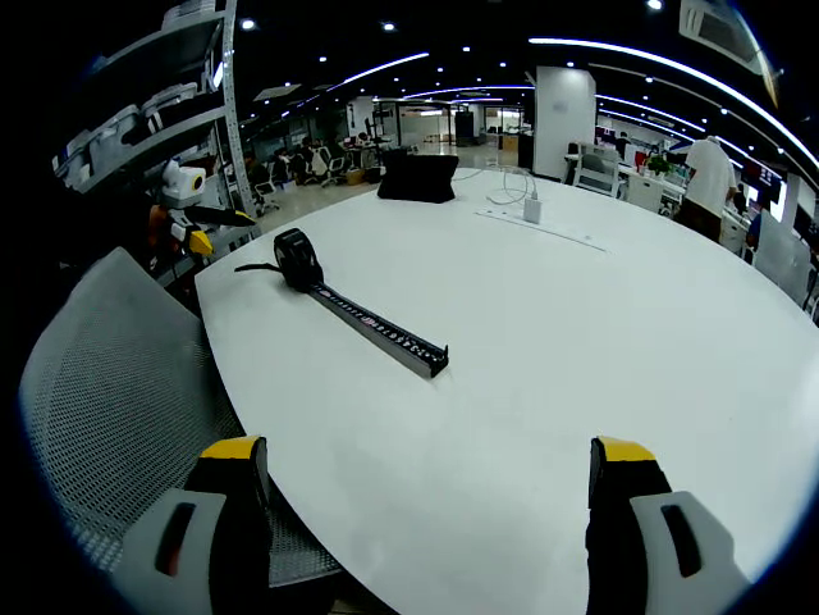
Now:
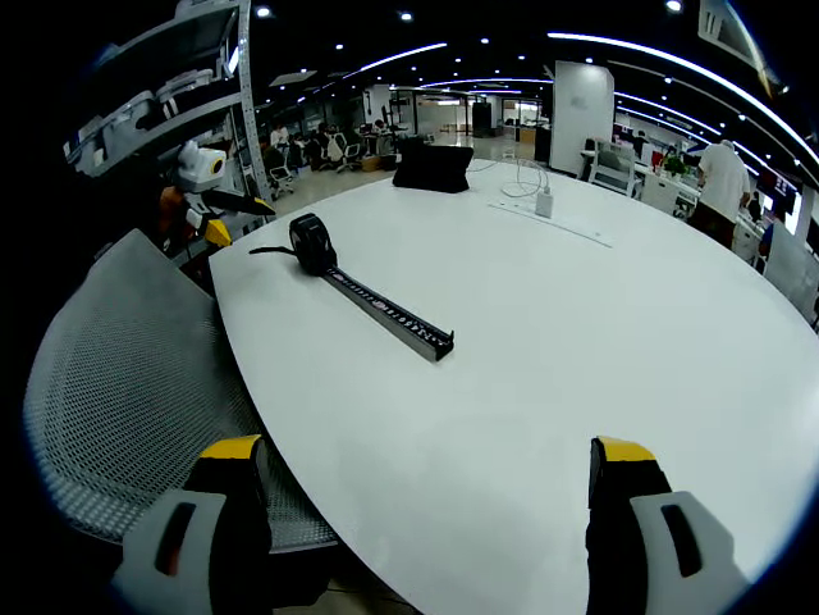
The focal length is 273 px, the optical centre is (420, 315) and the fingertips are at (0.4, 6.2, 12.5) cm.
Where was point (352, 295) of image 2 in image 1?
[340, 312]
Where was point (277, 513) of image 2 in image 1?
[274, 544]
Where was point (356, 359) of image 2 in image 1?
[347, 378]
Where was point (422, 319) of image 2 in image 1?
[414, 335]
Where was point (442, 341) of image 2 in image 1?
[436, 357]
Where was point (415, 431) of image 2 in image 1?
[412, 445]
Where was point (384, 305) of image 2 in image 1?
[374, 321]
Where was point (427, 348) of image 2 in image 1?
[421, 364]
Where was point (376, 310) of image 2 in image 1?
[366, 327]
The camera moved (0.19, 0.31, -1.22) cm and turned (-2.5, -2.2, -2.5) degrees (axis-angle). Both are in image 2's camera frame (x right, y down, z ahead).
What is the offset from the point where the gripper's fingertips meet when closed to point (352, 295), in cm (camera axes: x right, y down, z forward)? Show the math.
In image 1: (340, 312)
Lens distortion: small
Corrected for the turn = (340, 312) rotated by (2.5, 2.2, 2.5) degrees = (352, 297)
Shift in y = 297 − 295 = 2 px, too small to triangulate
Depth ≈ 33.6 cm
Right of the camera = (x − centre x) × depth / focal length = (352 − 420) × 33.6 / 273 = -8.4 cm
Down from the camera = (y − centre y) × depth / focal length = (295 − 315) × 33.6 / 273 = -2.5 cm
Offset = (right, down, depth) − fingertips = (-8.4, -2.5, 33.6) − (0.4, 6.2, 12.5) = (-8.8, -8.7, 21.1) cm
Between the fingers? no
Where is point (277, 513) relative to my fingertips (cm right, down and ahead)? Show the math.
In image 1: (274, 544)
Lens distortion: too large to triangulate
Depth ≈ 14.0 cm
Right of the camera ≈ -10.5 cm
Down from the camera ≈ 14.5 cm
Offset = (right, down, depth) − fingertips = (-10.5, 14.5, 14.0) − (0.4, 6.2, 12.5) = (-10.9, 8.3, 1.5) cm
Between the fingers? no
